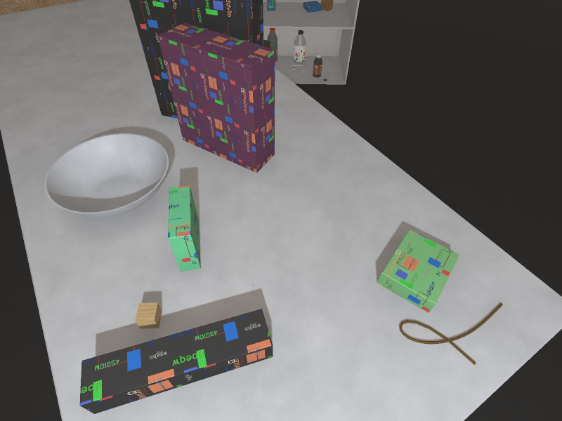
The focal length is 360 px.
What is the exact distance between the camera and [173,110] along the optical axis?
2.330 ft

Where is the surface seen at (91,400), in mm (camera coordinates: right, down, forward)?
(-186, 187, 349)

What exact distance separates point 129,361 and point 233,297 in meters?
0.142

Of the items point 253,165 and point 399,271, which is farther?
point 253,165

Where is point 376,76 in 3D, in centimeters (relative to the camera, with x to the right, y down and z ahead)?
(54.9, -77.6, 204.8)

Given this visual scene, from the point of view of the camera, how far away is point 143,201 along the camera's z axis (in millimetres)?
519

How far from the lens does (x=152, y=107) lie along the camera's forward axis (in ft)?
2.460

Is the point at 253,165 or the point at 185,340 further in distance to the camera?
the point at 253,165

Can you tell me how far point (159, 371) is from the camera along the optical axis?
368 millimetres

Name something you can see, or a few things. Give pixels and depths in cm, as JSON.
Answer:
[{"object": "bowl", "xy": [107, 175], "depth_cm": 60.5}, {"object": "cube", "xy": [148, 315], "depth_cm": 42.5}, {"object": "box", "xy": [222, 93], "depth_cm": 53.7}]

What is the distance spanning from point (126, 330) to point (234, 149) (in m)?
0.326

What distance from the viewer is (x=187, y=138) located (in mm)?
666

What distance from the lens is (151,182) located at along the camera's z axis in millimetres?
591

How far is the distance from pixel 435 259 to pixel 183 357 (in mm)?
339

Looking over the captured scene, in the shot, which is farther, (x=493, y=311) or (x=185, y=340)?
(x=493, y=311)

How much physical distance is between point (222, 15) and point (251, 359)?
488mm

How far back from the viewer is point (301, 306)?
45.9 centimetres

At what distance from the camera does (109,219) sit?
54.9 cm
